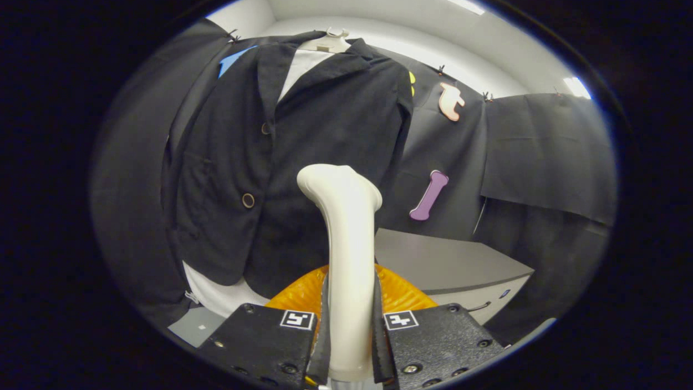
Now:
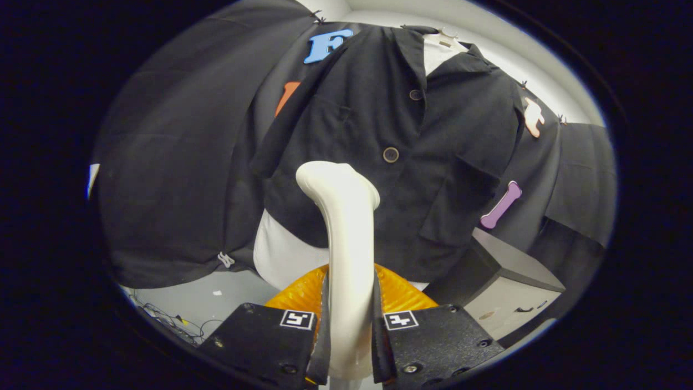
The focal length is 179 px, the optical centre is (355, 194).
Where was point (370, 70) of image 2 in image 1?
[228, 109]
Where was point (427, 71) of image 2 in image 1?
[281, 95]
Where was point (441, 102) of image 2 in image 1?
[294, 128]
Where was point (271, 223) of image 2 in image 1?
[189, 268]
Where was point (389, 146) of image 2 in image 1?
[245, 193]
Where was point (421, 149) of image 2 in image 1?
[275, 187]
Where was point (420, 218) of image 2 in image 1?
[293, 254]
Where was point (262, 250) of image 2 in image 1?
[197, 292]
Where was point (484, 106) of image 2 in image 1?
[353, 114]
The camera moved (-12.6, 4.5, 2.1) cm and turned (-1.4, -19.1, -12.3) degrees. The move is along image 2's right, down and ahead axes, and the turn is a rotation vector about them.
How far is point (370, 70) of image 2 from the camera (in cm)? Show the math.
Same point in image 1: (228, 109)
Lens distortion: too large to triangulate
Depth by eye ≈ 24.3 cm
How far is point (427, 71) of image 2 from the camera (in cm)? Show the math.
Same point in image 1: (281, 95)
Lens distortion: too large to triangulate
Depth by eye ≈ 22.8 cm
